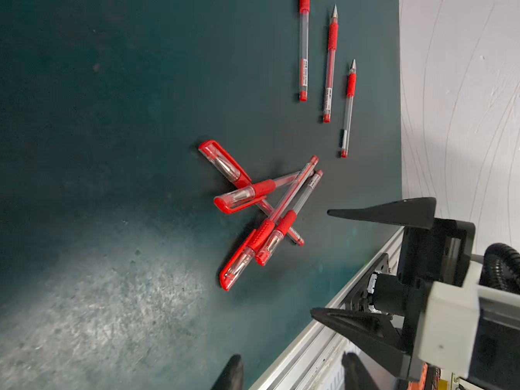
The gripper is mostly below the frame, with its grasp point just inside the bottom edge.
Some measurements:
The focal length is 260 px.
> Should the end effector go left or right so it's aligned with the pen at 352,71?
a: right b: left
a: right
> remaining gripper advance to the pen at 352,71?
a: 64.0 cm b: 36.5 cm c: 11.9 cm d: 20.8 cm
b: 36.5 cm
